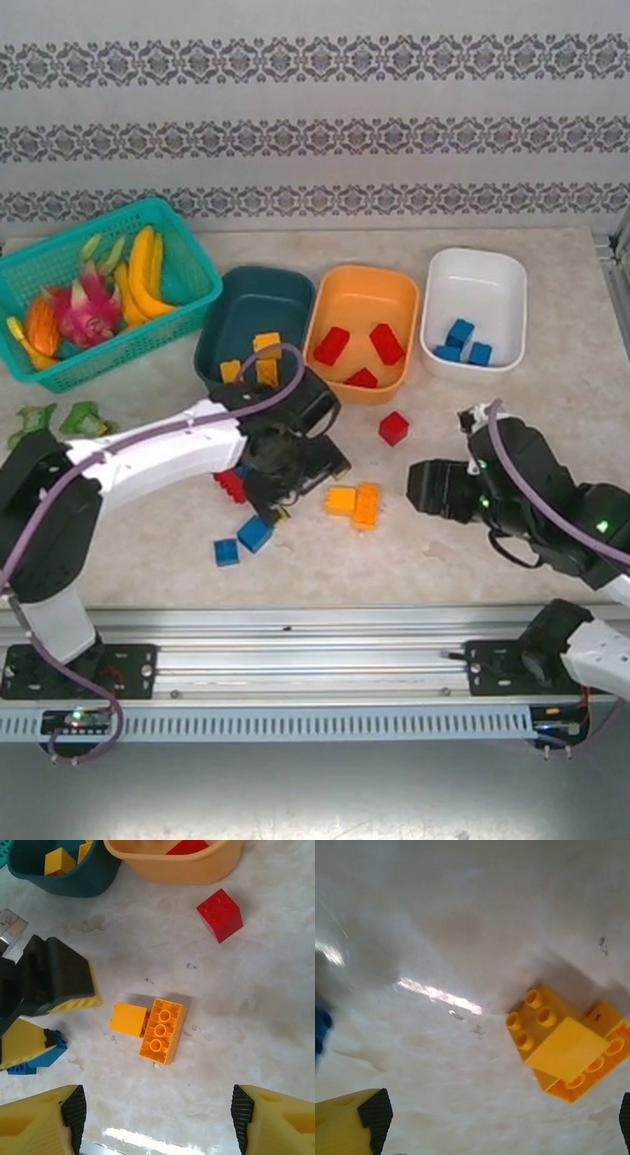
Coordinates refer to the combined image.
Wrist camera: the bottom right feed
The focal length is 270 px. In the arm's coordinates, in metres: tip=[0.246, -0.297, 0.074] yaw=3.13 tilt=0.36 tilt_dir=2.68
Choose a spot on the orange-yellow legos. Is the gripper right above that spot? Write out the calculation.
Orange-yellow legos: pixel (572, 1044)
Where the gripper would land: (469, 1009)
Error right in the picture ≈ 0.044 m
Error up in the picture ≈ -0.007 m
Picture right, in the arm's axes = (cos(yaw), sin(yaw)) = (cos(3.13), sin(3.13)) = (-1.000, 0.012)
Picture up, in the arm's axes = (-sin(yaw), cos(yaw)) = (-0.012, -1.000)
Move = error right × picture right + error up × picture up = 0.044 × (-1.000, 0.012) + (-0.007) × (-0.012, -1.000) = (-0.044, 0.008) m
Target = tip + move = (0.246, -0.297) + (-0.044, 0.008) = (0.202, -0.289) m
Length of the move = √((-0.044)² + 0.008²) = 0.045 m
Lined up (within 0.02 m)? 0.045 ≥ 0.02, so no
